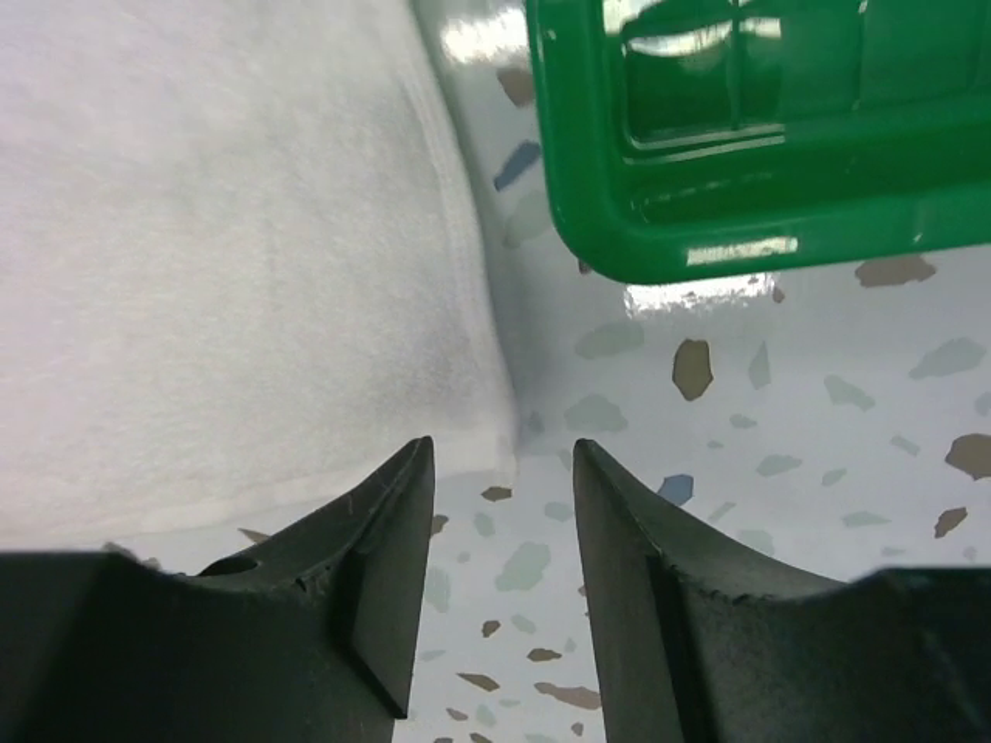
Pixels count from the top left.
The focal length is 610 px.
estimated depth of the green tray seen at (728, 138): 15.6 cm.
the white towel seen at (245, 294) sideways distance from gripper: 8.0 cm to the left.
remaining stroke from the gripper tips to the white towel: 5.8 cm.
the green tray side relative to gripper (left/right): Right.
